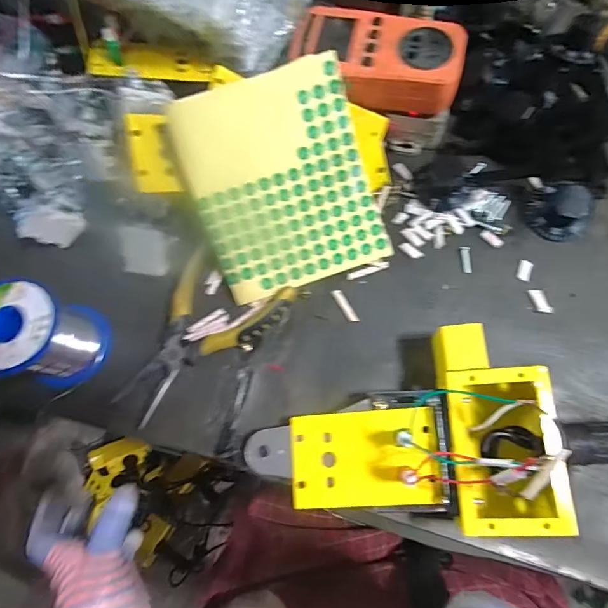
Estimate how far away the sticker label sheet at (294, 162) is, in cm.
29.5
